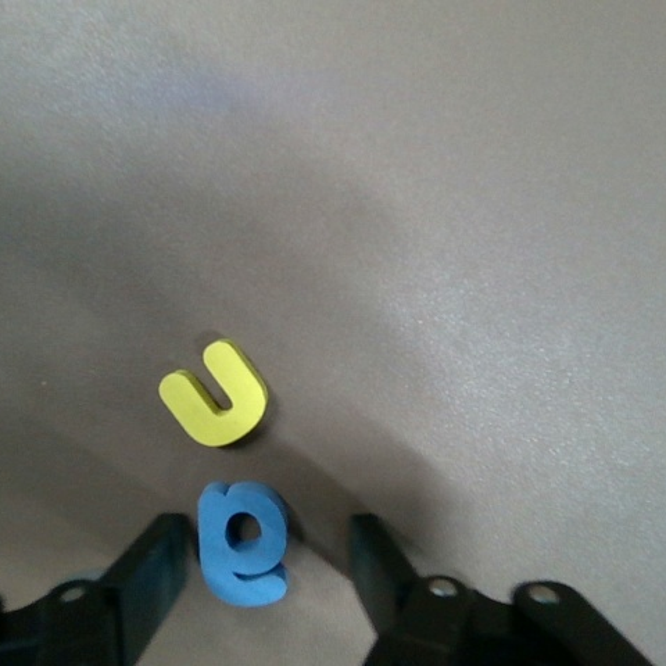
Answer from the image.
How about the blue letter @ (243, 572), does it exceed 60 mm across? Return JSON.
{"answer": false}
Sanity check: how long is the blue letter @ (243, 572) really? Give it in mm. Return JSON.
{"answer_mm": 34}
distance from camera to the blue letter @ (243, 572)? Give it in mm. Return JSON.
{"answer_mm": 143}
